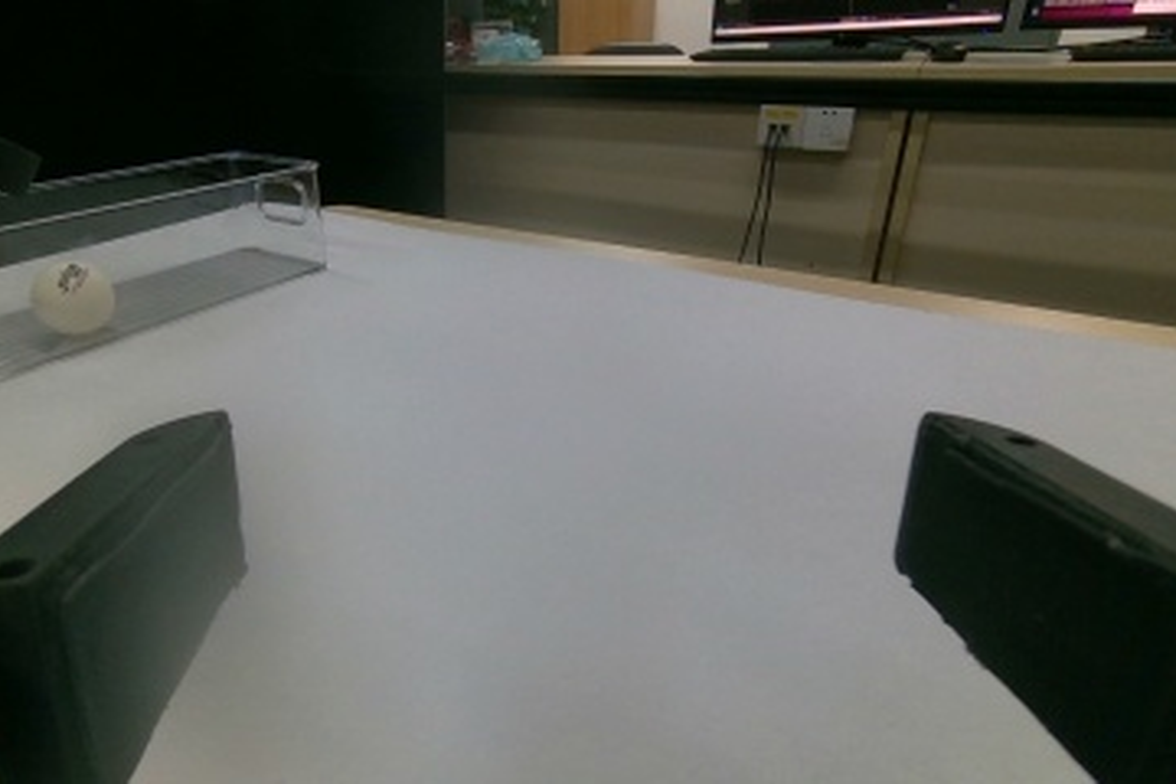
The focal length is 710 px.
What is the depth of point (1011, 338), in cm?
35.9
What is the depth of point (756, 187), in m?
1.478
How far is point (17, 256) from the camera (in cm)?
34.1
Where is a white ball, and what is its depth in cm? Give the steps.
Position in the image: (73, 289)
Opposite edges: (73, 262), (73, 334)
Size in pixels = 334 − 262 = 72 px
Physical size ≈ 3.8 cm
Depth = focal length × physical size / size in pixels = 710 × 3.8 / 72 = 37.5 cm
